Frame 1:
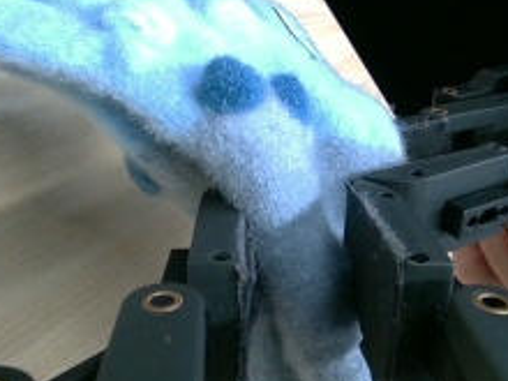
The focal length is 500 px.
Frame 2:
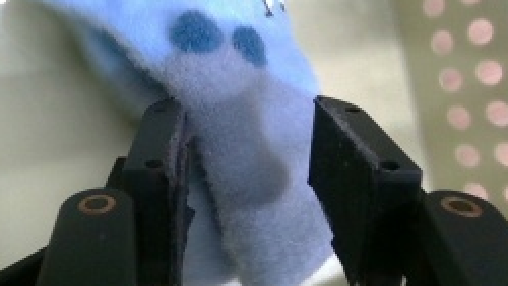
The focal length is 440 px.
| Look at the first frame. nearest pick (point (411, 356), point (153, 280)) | point (411, 356) |
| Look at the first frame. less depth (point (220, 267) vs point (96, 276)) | point (220, 267) |
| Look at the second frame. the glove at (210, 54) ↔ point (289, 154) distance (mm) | 33 |
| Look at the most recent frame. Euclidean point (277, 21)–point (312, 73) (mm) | 19 |
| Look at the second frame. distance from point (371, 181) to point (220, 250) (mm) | 56 |
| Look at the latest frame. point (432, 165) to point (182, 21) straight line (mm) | 128 |
